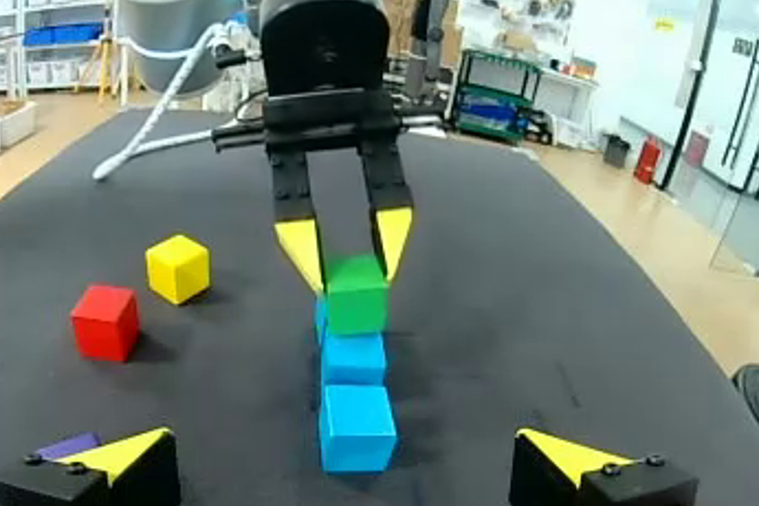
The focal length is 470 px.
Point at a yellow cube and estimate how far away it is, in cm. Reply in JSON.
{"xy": [179, 262], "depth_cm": 27.3}
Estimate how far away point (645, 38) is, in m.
3.84
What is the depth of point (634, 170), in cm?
394.6
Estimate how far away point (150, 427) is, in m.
0.20
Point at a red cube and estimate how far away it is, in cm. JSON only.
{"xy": [106, 313], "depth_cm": 22.2}
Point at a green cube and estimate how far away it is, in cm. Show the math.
Position in the image: (355, 278)
Endpoints: (356, 256), (356, 333)
Size in the image = 333 - 256 = 77 px
Real size ~ 4.0 cm
Distance = focal length * real size / size in the image = 470 * 4.0 / 77 = 24.4 cm
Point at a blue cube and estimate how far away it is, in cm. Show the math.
Position in the image: (355, 421)
Endpoints: (320, 429), (394, 429)
Size in the image = 394 - 320 = 74 px
Real size ~ 3.2 cm
Distance = focal length * real size / size in the image = 470 * 3.2 / 74 = 20.3 cm
